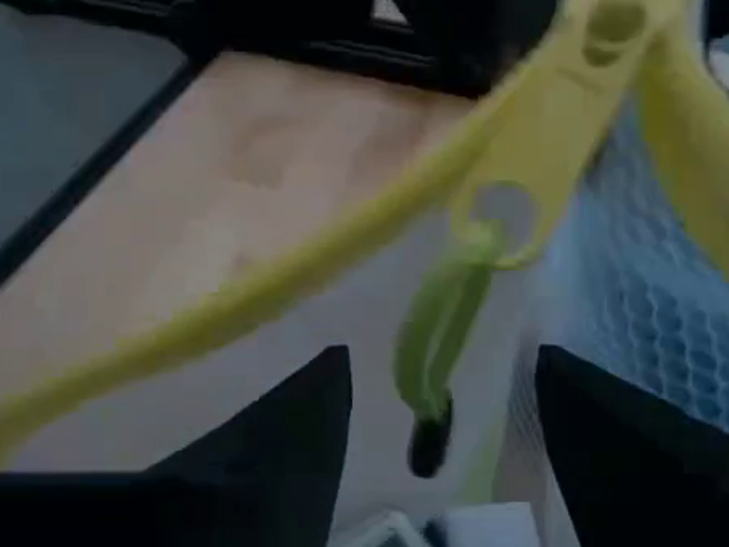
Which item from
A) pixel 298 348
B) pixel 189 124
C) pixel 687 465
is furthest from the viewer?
pixel 189 124

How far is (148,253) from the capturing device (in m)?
0.334

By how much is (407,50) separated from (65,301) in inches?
13.25

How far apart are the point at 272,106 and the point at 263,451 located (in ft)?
1.341

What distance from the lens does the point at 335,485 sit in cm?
9.0

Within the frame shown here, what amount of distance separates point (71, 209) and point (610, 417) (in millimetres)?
368

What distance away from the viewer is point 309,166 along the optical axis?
39.0 cm

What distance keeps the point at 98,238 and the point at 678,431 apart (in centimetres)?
34.7

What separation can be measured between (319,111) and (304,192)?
0.316 ft

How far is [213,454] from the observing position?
2.47 inches

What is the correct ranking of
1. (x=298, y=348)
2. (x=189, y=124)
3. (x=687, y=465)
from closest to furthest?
1. (x=687, y=465)
2. (x=298, y=348)
3. (x=189, y=124)

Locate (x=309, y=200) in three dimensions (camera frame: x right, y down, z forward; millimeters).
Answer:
(-37, -51, 368)

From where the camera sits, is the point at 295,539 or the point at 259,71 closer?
the point at 295,539

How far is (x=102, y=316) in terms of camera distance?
0.303m

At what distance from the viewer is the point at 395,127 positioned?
16.67 inches

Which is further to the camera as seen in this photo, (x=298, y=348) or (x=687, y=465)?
(x=298, y=348)

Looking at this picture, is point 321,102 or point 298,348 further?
point 321,102

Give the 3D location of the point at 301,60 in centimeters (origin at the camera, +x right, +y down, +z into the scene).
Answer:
(-5.6, -19.3, 47.6)

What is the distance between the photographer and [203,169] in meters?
0.384

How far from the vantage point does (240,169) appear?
38.6cm

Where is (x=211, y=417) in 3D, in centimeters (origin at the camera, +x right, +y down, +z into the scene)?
(-7.7, 7.3, 26.9)

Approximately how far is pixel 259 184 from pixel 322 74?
0.492 feet

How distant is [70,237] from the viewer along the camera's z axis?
1.116 feet
